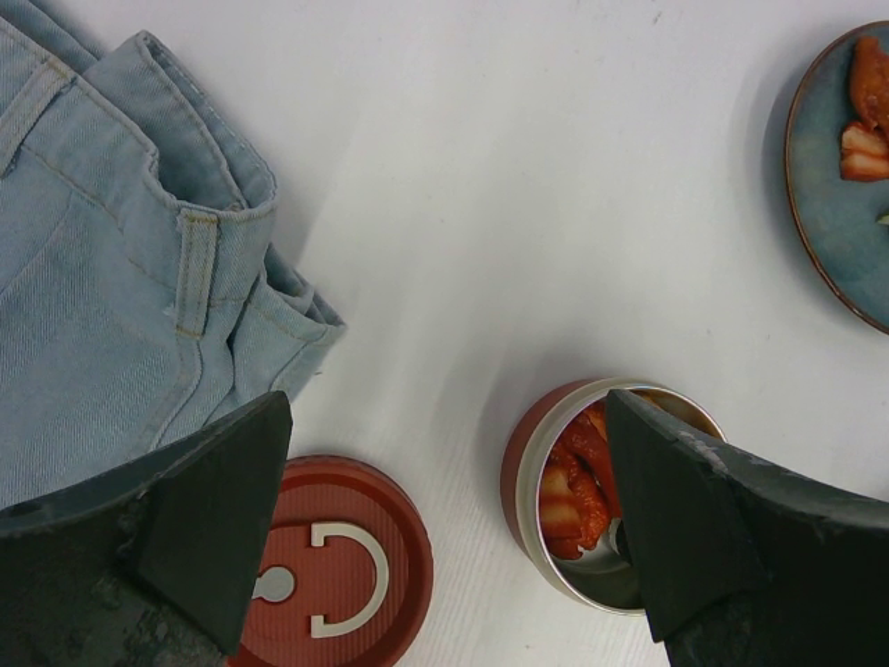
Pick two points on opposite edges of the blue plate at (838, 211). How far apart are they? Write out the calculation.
Physical span ~ 16.3 cm
Edge pixels: (836, 40), (836, 295)
Apparent span = 295 - 40 = 255 px
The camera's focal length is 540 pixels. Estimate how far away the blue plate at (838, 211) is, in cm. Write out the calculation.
Depth = focal length * physical span / apparent span = 540 * 16.3 / 255 = 34.5 cm
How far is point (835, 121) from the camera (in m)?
0.349
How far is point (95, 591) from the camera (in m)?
0.068
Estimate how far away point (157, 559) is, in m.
0.082
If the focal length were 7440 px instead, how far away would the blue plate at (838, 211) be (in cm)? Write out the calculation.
Depth = focal length * physical span / apparent span = 7440 * 16.3 / 255 = 475.6 cm
